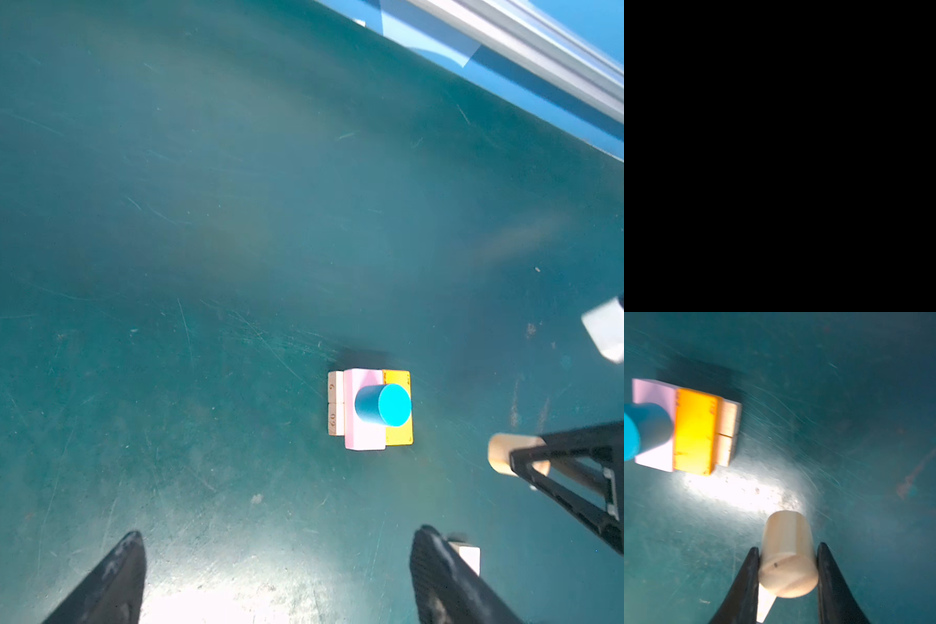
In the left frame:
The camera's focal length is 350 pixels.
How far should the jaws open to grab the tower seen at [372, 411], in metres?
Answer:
0.066 m.
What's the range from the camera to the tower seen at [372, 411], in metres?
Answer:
0.261 m.
